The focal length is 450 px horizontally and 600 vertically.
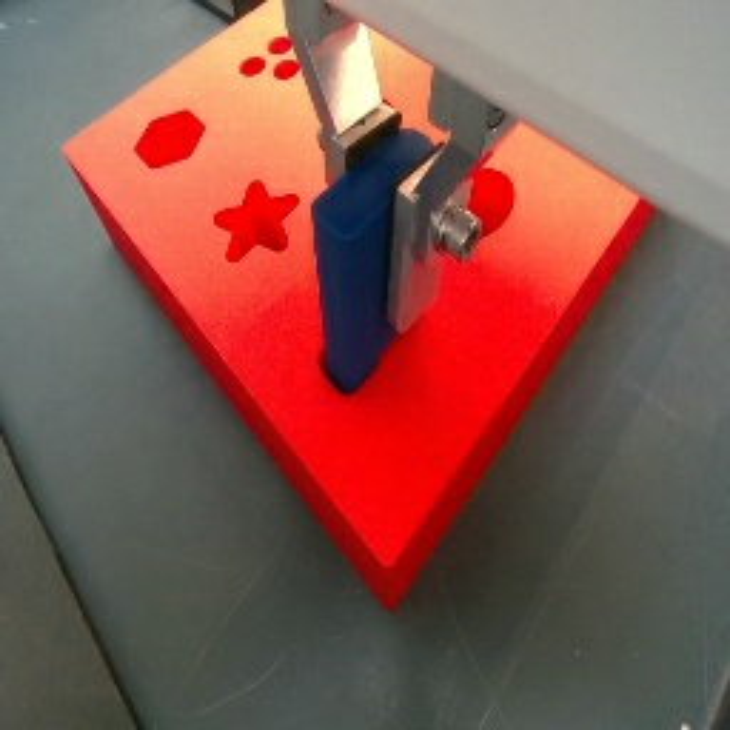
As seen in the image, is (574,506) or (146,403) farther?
(146,403)

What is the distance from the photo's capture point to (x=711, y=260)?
228mm

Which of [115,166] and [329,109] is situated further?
[115,166]

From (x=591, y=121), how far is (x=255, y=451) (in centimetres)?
16.8

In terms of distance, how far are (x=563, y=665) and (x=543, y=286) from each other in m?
0.102

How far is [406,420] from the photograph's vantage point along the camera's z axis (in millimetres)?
147

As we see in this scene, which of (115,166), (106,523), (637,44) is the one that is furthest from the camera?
(115,166)

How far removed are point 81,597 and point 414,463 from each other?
0.143 m

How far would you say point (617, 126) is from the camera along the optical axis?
61 millimetres

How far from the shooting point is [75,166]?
217 millimetres

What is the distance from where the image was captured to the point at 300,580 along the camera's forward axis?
17.6 centimetres

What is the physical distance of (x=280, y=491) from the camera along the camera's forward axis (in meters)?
0.192

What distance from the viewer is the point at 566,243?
0.570 feet

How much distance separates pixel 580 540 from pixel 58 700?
19.0 centimetres

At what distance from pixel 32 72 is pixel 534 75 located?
0.438m

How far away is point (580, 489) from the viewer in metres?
0.183

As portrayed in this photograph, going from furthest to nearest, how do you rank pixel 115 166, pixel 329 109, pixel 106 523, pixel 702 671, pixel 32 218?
pixel 32 218 > pixel 115 166 > pixel 106 523 > pixel 702 671 > pixel 329 109

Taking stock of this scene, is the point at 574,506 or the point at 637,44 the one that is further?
the point at 574,506

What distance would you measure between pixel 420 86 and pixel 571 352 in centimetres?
12.4

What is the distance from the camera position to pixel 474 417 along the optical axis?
0.146 metres

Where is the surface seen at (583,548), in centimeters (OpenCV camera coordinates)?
(8.8, 5.3, 17.3)

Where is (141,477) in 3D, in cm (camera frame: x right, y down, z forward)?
(-9.7, 3.7, 20.0)

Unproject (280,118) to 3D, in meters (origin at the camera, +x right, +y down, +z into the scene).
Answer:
(-0.037, -0.093, 0.220)
